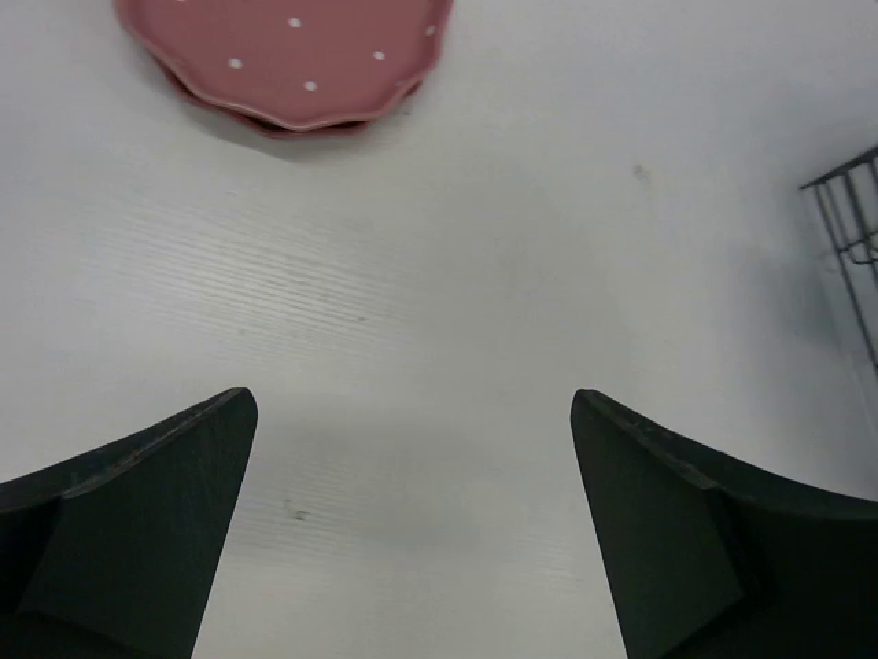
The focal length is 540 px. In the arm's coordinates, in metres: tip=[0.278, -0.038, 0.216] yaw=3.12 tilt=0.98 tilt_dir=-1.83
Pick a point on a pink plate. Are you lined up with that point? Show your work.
Pink plate: at (299, 65)
Spot straight below the gripper: (320, 381)
Error right in the image ≈ -0.019 m
Error up in the image ≈ 0.187 m
Image right, in the arm's axes = (cos(yaw), sin(yaw)) = (cos(3.12), sin(3.12)) = (-1.000, 0.022)
Image up, in the arm's axes = (-sin(yaw), cos(yaw)) = (-0.022, -1.000)
Move = error right × image right + error up × image up = -0.019 × (-1.000, 0.022) + 0.187 × (-0.022, -1.000) = (0.015, -0.187) m
Goal = tip + move = (0.278, -0.038) + (0.015, -0.187) = (0.293, -0.225) m
Length of the move = √(0.015² + (-0.187)²) = 0.188 m
Lined up (within 0.02 m)? 0.188 ≥ 0.02, so no
